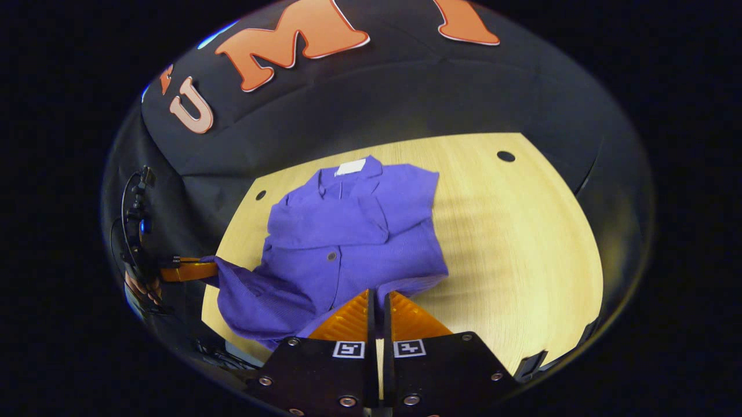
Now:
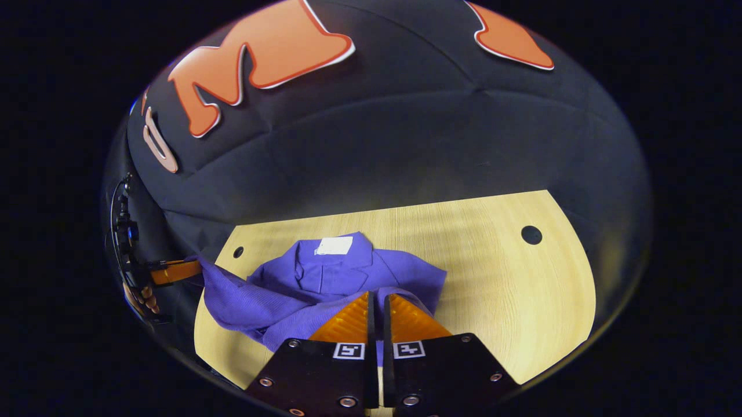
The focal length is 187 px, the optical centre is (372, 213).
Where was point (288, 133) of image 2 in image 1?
[324, 85]
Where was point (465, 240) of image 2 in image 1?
[455, 163]
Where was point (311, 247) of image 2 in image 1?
[331, 172]
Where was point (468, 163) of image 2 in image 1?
[446, 105]
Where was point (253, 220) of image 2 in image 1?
[274, 169]
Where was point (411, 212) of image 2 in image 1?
[409, 145]
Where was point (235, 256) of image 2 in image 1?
[258, 198]
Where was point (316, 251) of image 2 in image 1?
[336, 174]
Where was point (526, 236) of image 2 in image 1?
[501, 156]
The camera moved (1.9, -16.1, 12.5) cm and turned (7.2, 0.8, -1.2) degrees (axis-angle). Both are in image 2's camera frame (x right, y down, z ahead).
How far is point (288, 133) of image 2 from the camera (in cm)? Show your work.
In image 1: (324, 85)
Lens distortion: too large to triangulate
Depth by eye ~ 24.9 cm
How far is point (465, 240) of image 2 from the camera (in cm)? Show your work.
In image 1: (455, 163)
Lens distortion: too large to triangulate
Depth by eye ~ 33.6 cm
